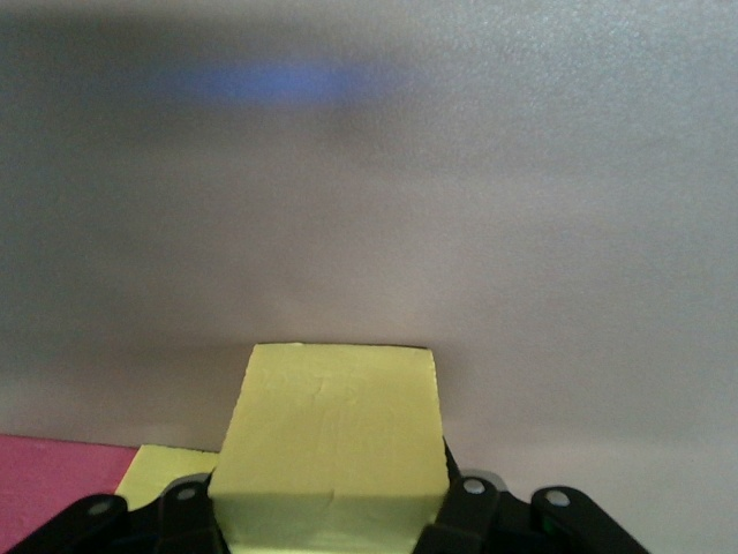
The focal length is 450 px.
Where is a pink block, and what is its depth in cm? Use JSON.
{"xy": [47, 473], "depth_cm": 16.5}
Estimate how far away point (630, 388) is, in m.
0.168
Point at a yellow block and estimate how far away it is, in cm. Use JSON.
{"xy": [331, 464], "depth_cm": 11.0}
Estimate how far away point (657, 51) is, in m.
0.115
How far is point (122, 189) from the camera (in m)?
0.132
